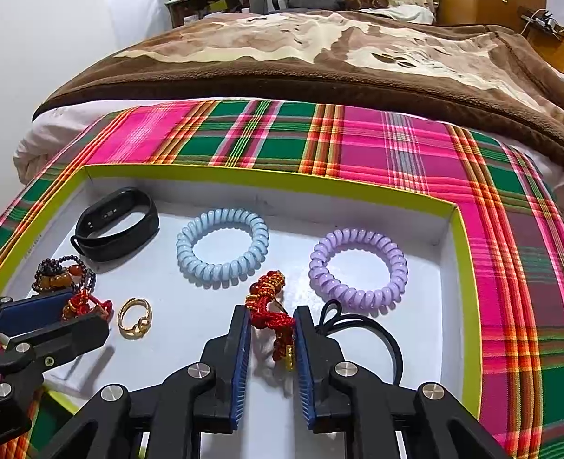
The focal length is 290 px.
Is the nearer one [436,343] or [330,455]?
[330,455]

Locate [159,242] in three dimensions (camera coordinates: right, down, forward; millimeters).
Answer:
(-79, 8, 172)

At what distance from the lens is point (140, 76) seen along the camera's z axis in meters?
0.47

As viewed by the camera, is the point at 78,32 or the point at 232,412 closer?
the point at 232,412

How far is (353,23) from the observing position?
1.00 m

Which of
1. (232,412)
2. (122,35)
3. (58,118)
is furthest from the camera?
(122,35)

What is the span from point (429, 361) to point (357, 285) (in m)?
0.06

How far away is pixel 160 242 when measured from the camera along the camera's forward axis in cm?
17.2

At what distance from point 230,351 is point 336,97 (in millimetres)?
393

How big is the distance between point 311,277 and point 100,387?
12.9 centimetres

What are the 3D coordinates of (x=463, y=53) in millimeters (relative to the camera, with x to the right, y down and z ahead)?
(762, -738, 843)

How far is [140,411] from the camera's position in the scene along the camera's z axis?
0.195 ft

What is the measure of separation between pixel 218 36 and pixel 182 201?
0.88 m

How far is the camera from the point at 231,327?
10.1cm

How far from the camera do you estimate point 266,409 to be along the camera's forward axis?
10.7cm

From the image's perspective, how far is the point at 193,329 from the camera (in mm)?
134

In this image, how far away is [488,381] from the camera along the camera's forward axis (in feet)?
0.34
